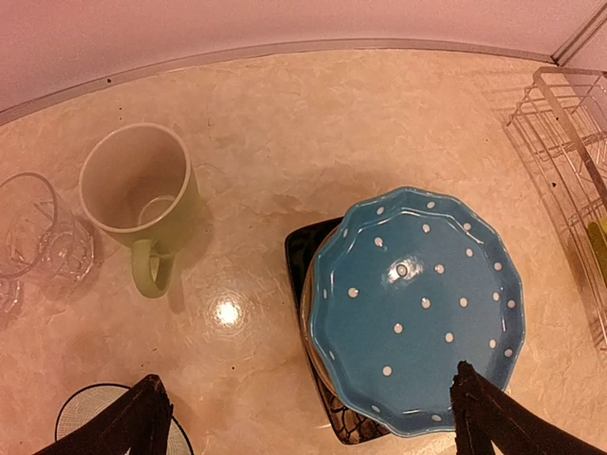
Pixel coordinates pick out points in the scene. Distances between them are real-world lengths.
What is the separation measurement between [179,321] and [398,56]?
0.429 metres

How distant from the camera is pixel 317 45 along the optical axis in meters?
0.406

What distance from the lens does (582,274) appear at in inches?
13.92

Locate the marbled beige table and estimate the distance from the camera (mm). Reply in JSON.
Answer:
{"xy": [313, 123], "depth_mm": 354}

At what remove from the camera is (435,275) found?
0.259 metres

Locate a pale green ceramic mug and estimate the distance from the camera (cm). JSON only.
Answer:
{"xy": [142, 203], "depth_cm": 28.4}

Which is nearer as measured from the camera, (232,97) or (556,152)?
(232,97)

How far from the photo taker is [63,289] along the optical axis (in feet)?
0.839

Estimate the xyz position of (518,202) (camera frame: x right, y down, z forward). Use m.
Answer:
(0.273, -0.033, 0.369)

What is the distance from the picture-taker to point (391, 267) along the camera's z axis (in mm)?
254

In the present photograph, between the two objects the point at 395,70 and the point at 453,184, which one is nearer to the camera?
the point at 453,184

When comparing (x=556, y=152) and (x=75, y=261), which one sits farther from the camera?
(x=556, y=152)

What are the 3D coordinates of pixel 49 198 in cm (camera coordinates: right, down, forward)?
(-19.7, -2.3, 20.6)

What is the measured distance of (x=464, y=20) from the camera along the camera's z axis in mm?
434

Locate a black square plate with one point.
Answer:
[305, 254]

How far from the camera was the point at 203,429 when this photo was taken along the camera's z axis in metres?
0.240

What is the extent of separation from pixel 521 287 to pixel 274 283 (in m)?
0.224

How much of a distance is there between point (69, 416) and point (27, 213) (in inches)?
7.71

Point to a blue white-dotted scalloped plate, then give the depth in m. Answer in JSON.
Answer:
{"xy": [413, 309], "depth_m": 0.245}

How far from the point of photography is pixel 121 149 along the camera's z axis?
0.218 metres

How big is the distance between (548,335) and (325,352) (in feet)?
0.998
